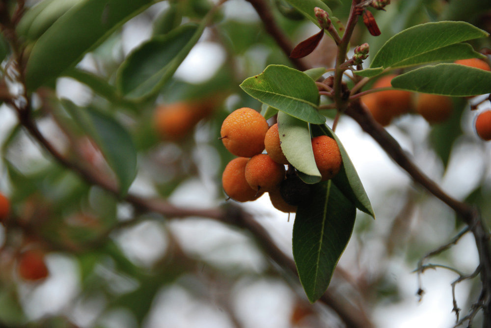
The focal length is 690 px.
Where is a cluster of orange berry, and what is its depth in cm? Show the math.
Pixel: (270, 163)
Opposite edges: (220, 138), (330, 178)
Apparent size = √((330 - 220)² + (178 - 138)²) = 117 px
True size ≈ 2.9 cm
Distance from the camera = focal length · true size / apparent size = 690 · 2.9 / 117 = 17.1 cm
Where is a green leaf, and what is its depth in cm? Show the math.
Pixel: (321, 236)
Opposite edges: (310, 301), (331, 181)
Apparent size = √((331 - 310)² + (301 - 181)²) = 122 px
True size ≈ 3.0 cm
Distance from the camera = focal length · true size / apparent size = 690 · 3.0 / 122 = 17.0 cm
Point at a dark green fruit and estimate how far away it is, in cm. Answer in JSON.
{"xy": [294, 190], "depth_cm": 16.8}
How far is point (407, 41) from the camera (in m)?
0.17
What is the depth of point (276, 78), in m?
0.16
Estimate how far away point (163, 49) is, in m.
0.22
